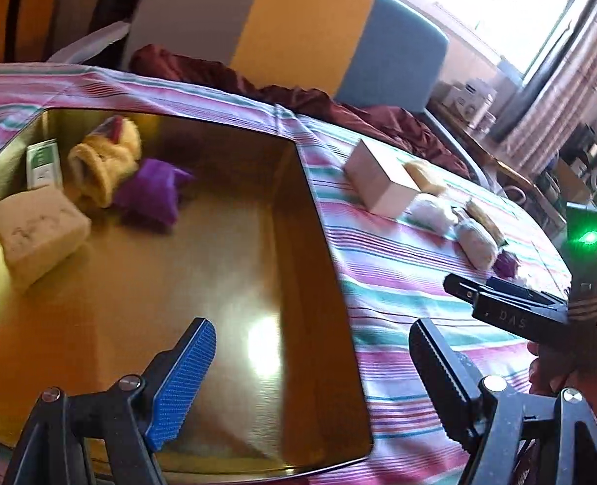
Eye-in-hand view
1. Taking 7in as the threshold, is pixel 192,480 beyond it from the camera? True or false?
false
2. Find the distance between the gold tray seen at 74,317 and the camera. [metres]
0.152m
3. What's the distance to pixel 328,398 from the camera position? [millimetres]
167mm
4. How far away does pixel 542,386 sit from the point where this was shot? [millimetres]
151mm
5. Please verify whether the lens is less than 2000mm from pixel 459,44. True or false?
true
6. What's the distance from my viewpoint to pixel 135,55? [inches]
16.5in
